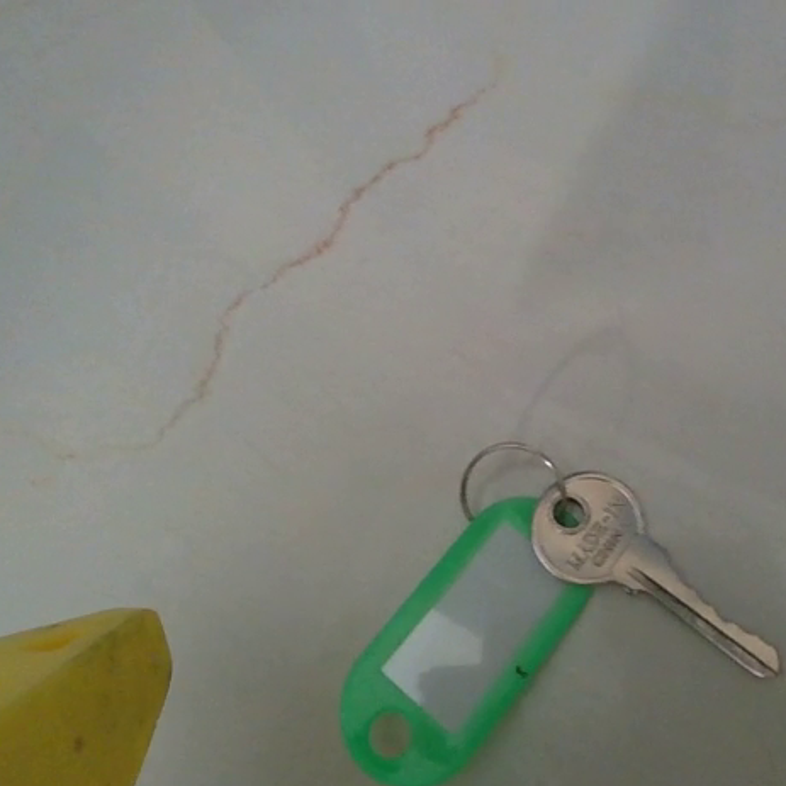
Q1. Packing a shelf left to right in the order shown in the photo, does the silver key at pixel (589, 538) go in before or after the green tag at pixel (465, 644)?
A1. after

Q2. If you stood behind the lens, would the silver key at pixel (589, 538) be on your right compared to the green tag at pixel (465, 644)?
A2. yes

